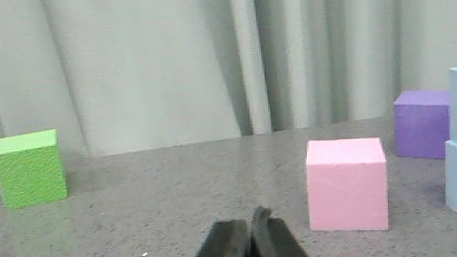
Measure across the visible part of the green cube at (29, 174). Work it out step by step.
True span ≈ 7.5 cm
Opposite edges: (22, 135), (35, 204)
Apparent span = sqrt((35 - 22)^2 + (204 - 135)^2) = 70 px
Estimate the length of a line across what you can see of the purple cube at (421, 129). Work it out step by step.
True span ≈ 7.5 cm
Opposite edges: (421, 90), (421, 157)
Apparent span = 157 - 90 = 67 px
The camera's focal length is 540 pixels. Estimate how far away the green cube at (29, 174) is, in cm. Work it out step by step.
Depth = focal length * true span / apparent span = 540 * 7.5 / 70 = 57.9 cm
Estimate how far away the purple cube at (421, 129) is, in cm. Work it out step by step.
Depth = focal length * true span / apparent span = 540 * 7.5 / 67 = 60.4 cm
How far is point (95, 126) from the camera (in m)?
0.695
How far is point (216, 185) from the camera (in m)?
0.568
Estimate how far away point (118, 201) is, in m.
0.550
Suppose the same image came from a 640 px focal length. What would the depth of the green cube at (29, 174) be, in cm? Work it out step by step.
Depth = focal length * true span / apparent span = 640 * 7.5 / 70 = 68.6 cm
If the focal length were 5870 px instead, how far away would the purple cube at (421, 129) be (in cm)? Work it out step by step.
Depth = focal length * true span / apparent span = 5870 * 7.5 / 67 = 657.1 cm
